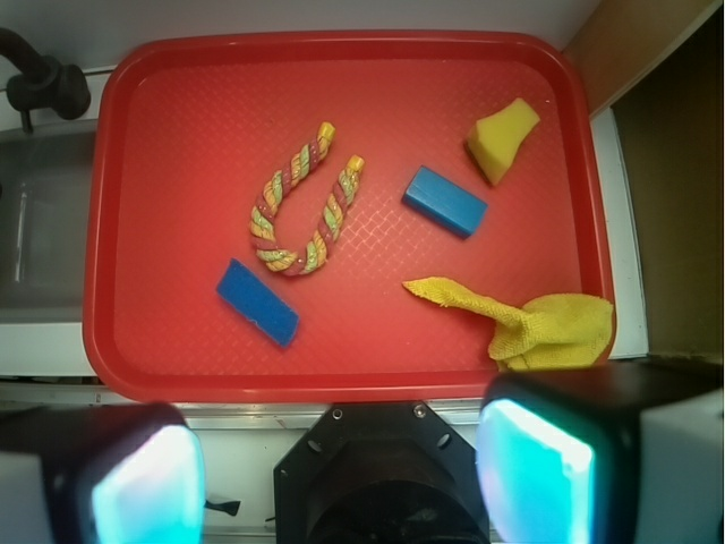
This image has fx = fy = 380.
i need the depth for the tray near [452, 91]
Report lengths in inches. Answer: 11.9 in
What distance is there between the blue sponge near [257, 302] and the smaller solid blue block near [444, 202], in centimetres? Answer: 15.6 cm
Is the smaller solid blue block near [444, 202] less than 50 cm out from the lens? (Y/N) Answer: Y
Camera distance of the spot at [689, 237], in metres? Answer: 0.248 m
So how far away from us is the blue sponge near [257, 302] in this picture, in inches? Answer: 10.4 in
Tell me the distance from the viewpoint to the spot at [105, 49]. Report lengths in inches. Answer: 11.7 in
